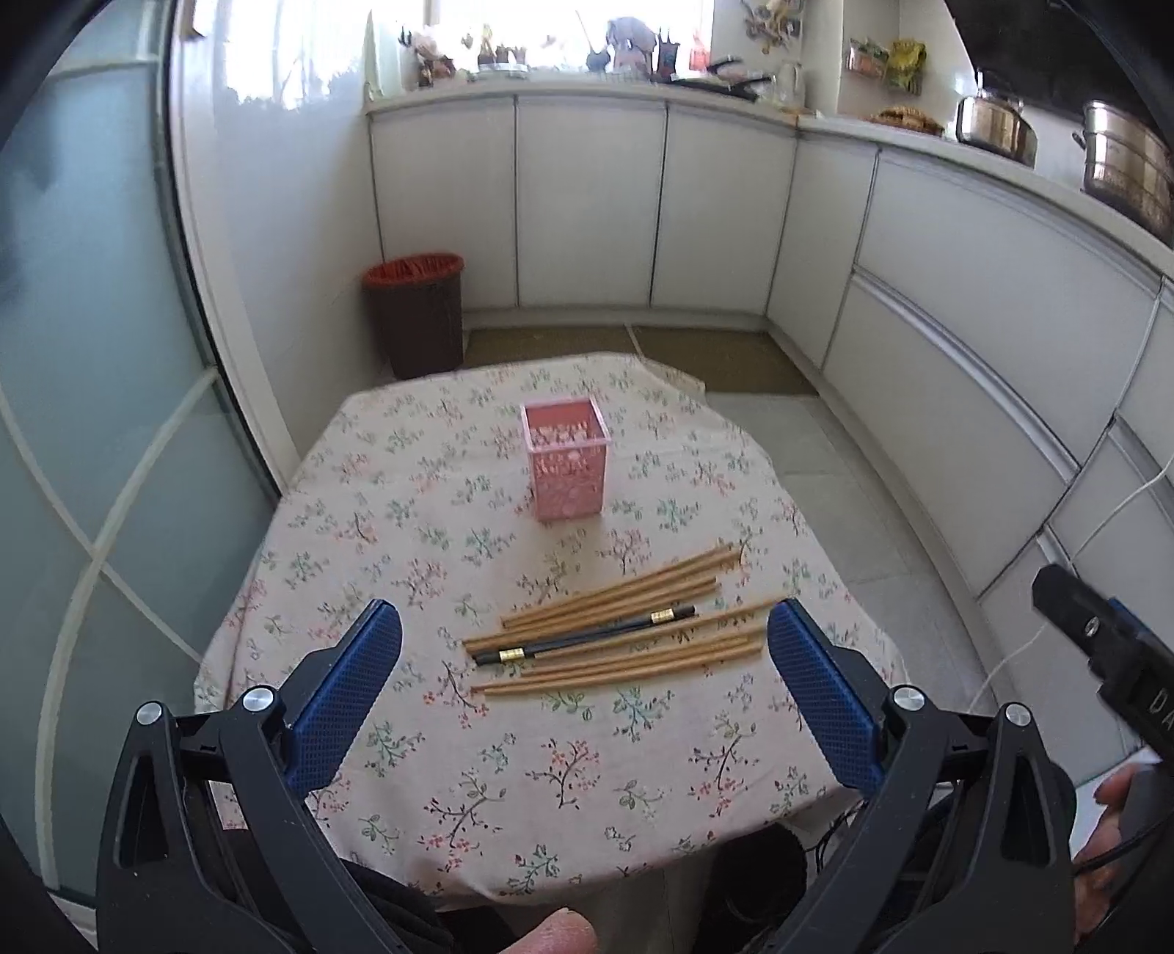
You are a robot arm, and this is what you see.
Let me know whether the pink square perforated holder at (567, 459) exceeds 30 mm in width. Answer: Yes.
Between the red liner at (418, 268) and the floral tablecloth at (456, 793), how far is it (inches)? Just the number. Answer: 48.2
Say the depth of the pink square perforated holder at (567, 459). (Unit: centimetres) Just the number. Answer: 41.6
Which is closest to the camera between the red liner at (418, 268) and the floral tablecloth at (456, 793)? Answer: floral tablecloth
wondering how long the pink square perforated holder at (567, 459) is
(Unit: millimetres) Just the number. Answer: 123
